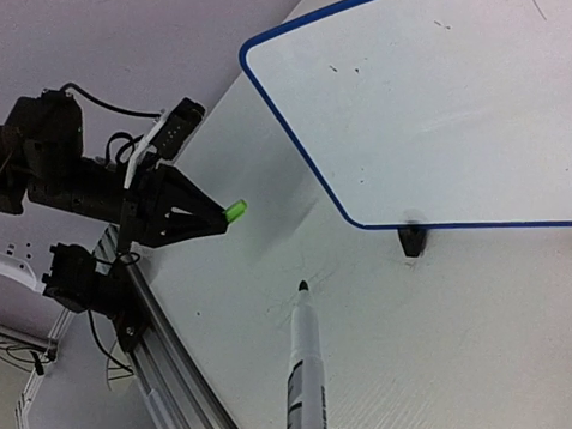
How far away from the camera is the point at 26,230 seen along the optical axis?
694mm

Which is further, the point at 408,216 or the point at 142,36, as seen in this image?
the point at 142,36

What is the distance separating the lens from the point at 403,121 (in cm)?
27.9

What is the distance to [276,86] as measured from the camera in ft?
1.002

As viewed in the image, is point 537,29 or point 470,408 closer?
point 537,29

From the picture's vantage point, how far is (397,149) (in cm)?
30.3

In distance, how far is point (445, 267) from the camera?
1.132 ft

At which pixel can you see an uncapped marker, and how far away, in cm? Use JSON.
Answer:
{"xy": [308, 388], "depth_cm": 9.9}

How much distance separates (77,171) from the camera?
357 mm

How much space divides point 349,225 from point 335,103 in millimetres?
173

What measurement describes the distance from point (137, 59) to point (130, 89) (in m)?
0.057

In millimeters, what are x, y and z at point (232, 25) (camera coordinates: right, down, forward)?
(-109, -372, 755)

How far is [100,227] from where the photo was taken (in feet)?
2.556

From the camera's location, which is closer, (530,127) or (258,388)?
(530,127)

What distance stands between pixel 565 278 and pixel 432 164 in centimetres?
14.2

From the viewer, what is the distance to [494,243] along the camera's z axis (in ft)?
1.061

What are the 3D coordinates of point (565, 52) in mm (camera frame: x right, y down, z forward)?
(153, -94, 182)
